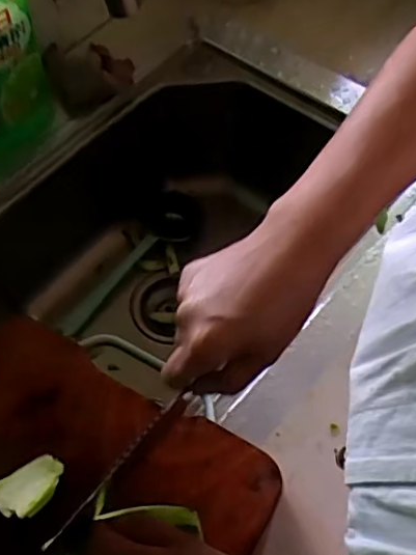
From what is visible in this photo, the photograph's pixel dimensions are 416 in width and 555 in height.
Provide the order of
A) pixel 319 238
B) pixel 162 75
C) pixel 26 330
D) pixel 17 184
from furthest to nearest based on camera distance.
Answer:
pixel 162 75
pixel 17 184
pixel 26 330
pixel 319 238

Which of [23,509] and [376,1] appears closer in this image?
[23,509]

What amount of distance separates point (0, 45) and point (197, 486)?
0.449m

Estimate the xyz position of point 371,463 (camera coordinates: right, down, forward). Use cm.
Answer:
(6.9, 7.9, 25.4)

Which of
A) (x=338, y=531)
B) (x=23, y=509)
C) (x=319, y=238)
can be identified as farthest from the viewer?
(x=338, y=531)

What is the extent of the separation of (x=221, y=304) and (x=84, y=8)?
540 mm

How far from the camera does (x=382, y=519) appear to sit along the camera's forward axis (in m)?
0.246

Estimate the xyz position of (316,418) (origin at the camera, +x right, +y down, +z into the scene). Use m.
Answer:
(0.090, 0.118, 0.498)

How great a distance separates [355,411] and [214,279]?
0.374 feet

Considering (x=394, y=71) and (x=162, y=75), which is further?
(x=162, y=75)

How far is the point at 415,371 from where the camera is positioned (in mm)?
247

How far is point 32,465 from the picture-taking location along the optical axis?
431mm

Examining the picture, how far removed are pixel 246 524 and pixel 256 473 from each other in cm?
4.0

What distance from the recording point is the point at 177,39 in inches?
31.17

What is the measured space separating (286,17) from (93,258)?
15.17 inches

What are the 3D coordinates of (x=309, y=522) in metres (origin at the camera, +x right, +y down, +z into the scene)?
(0.078, 0.189, 0.453)

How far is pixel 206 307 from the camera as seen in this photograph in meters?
0.338

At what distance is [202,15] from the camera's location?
0.754 meters

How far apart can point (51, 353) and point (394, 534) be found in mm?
326

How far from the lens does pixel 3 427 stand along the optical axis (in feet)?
1.506

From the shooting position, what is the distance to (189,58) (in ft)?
2.409

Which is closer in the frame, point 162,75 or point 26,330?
point 26,330

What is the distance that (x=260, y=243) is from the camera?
1.136 ft
